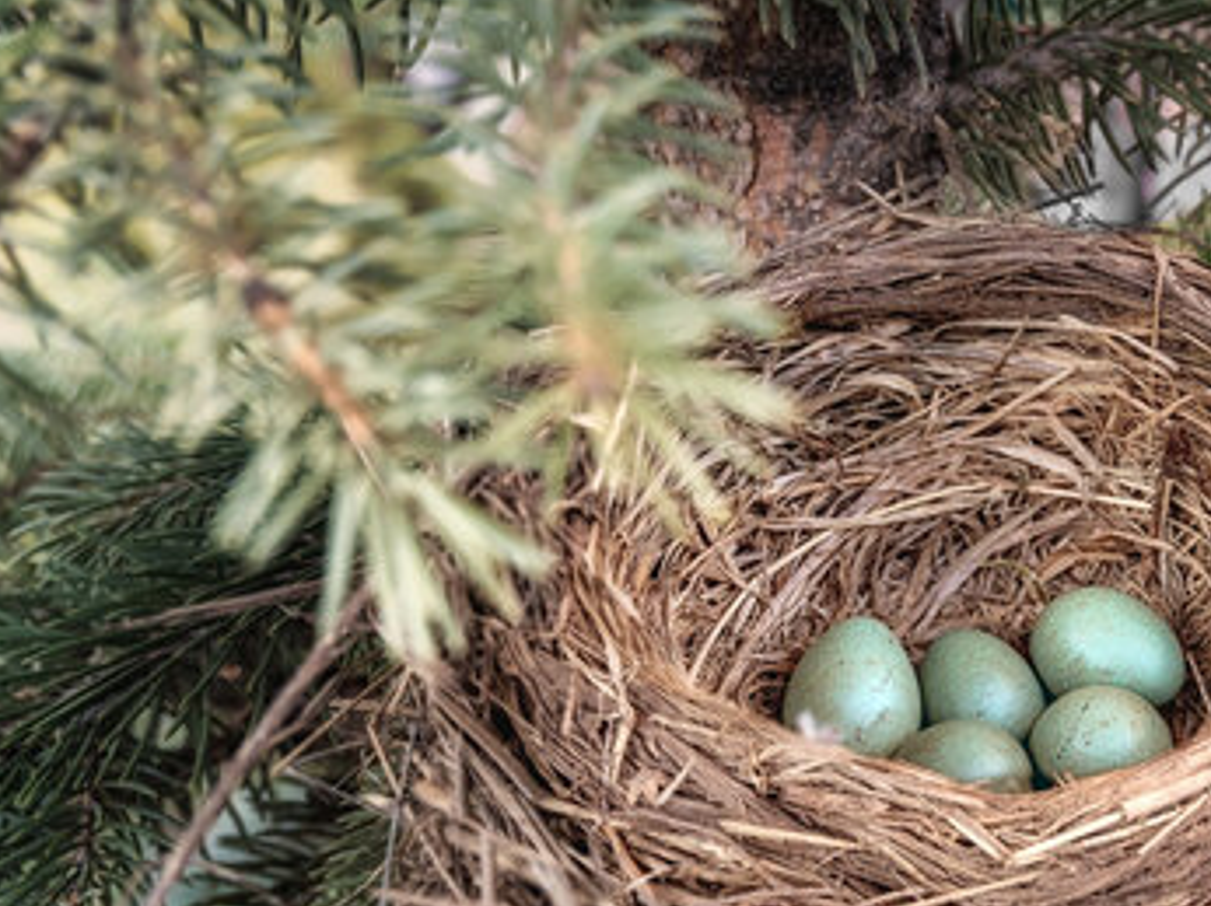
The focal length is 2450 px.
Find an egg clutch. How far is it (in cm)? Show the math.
Location: (999, 694)
Edge pixels: (782, 704), (1184, 680)
Apparent size = √((1184 - 782)² + (704 - 680)²) = 403 px
True size ≈ 7.0 cm
Distance from the camera = focal length × true size / apparent size = 2450 × 7.0 / 403 = 42.6 cm
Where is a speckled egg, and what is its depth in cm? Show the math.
Location: (1107, 645)
Edge pixels: (1034, 631), (1184, 666)
Apparent size = √((1184 - 1034)² + (666 - 631)²) = 154 px
True size ≈ 2.8 cm
Distance from the camera = focal length × true size / apparent size = 2450 × 2.8 / 154 = 44.5 cm
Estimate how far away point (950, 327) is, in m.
0.42
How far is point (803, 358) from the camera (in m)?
0.41
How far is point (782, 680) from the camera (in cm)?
43.8
